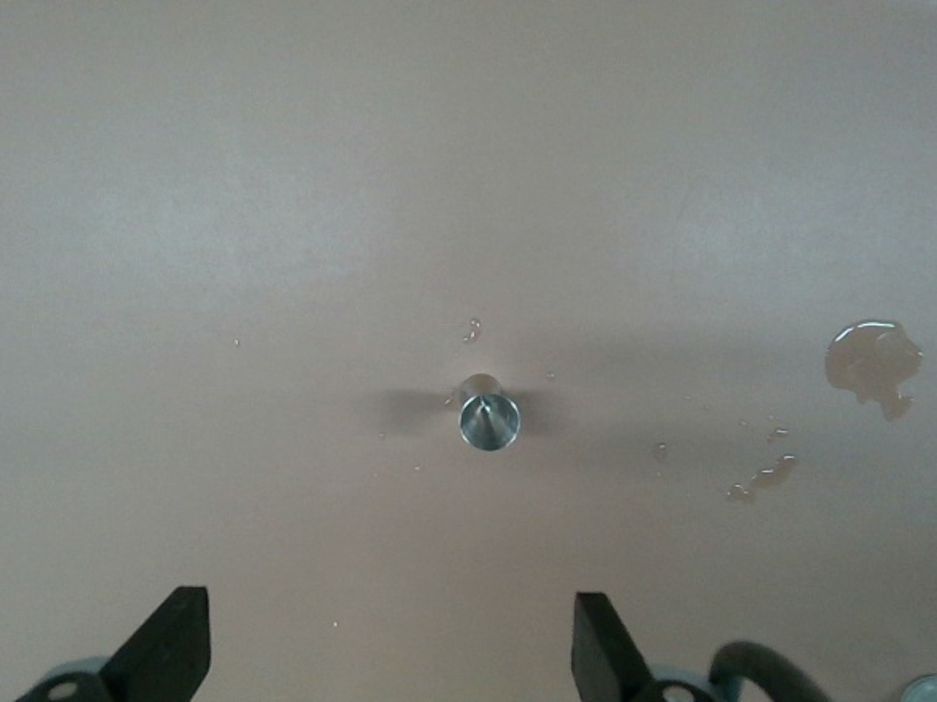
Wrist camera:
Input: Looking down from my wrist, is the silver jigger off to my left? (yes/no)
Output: no
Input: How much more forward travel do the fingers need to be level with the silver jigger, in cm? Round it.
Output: 36
